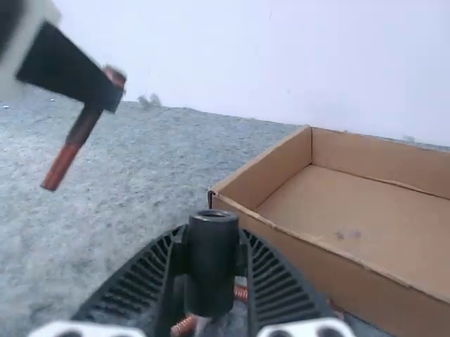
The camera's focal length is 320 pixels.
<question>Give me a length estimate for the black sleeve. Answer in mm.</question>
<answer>40</answer>
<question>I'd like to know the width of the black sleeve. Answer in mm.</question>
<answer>18</answer>
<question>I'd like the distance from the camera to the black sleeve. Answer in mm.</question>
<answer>116</answer>
